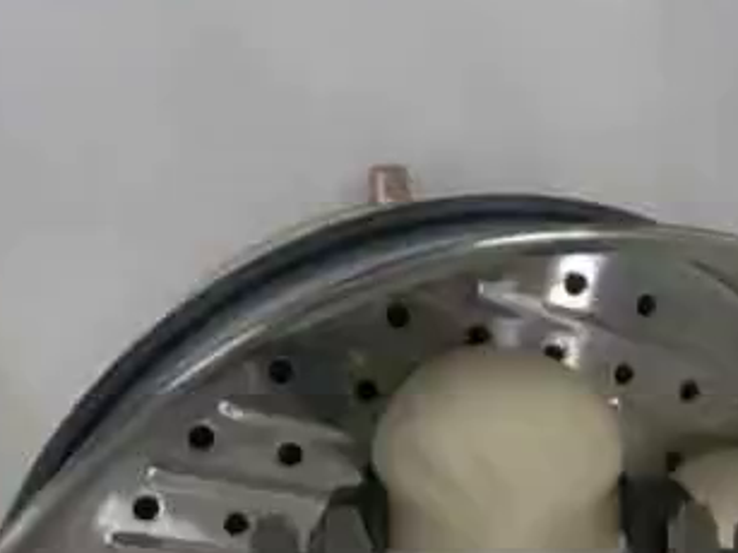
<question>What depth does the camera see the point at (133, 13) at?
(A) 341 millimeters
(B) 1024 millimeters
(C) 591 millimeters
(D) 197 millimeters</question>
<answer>(A) 341 millimeters</answer>
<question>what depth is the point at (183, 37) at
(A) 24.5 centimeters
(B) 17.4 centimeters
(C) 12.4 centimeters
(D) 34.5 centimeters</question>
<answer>(D) 34.5 centimeters</answer>
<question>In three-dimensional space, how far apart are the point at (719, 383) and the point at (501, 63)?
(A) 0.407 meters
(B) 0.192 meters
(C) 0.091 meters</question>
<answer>(B) 0.192 meters</answer>
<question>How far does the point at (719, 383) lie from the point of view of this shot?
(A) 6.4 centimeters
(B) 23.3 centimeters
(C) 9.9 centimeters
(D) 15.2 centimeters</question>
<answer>(B) 23.3 centimeters</answer>
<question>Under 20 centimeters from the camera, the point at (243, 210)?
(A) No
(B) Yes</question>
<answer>(A) No</answer>
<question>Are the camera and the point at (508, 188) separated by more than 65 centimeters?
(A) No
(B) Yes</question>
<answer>(A) No</answer>
